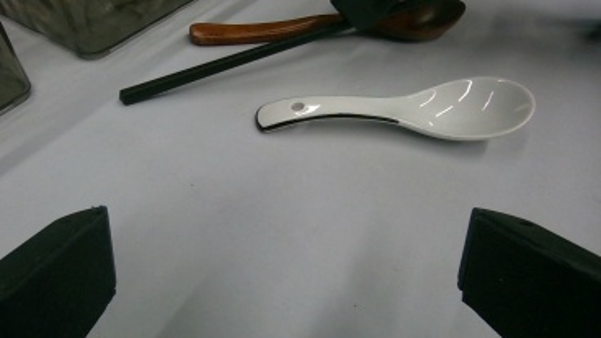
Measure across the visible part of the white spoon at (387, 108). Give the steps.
True span ≈ 13.2 cm
Endpoints: (260, 108), (533, 108)
Apparent span = 533 − 260 = 273 px
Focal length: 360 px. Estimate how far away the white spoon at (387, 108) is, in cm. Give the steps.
Distance from the camera = focal length × true span ÷ apparent span = 360 × 13.2 ÷ 273 = 17.4 cm
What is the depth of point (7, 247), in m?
0.129
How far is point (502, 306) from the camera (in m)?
0.071
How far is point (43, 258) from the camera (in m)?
0.061
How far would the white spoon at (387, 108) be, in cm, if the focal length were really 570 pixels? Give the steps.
Distance from the camera = focal length × true span ÷ apparent span = 570 × 13.2 ÷ 273 = 27.6 cm
